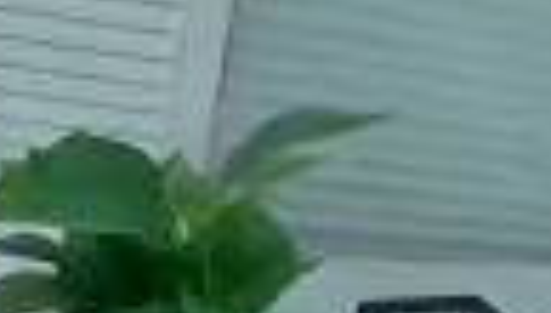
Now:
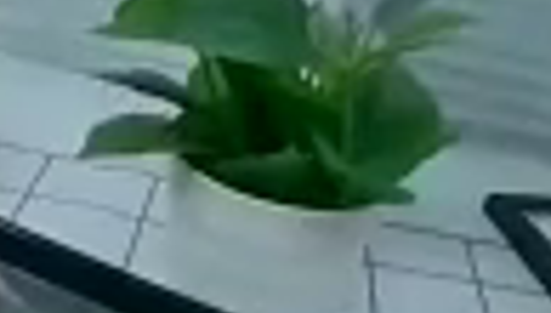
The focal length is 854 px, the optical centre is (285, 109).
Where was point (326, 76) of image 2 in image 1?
[188, 227]
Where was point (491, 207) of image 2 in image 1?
out of view
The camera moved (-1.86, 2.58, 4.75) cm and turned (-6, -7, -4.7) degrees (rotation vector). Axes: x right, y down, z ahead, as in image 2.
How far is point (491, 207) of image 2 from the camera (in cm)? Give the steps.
Same point in image 1: out of view, so can't triangulate
Depth ≈ 59.3 cm
